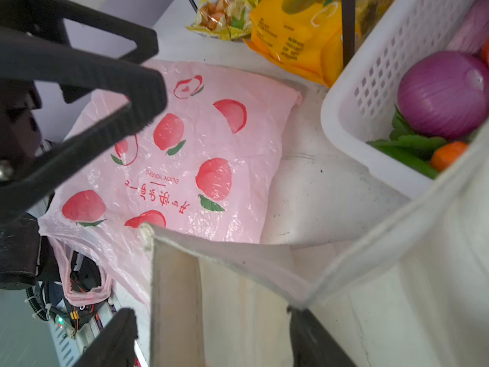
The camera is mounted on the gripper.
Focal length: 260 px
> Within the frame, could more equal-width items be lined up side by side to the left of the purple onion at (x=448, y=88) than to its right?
yes
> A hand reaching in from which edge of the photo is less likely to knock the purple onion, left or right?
left
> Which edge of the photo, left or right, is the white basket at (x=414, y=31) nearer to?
right
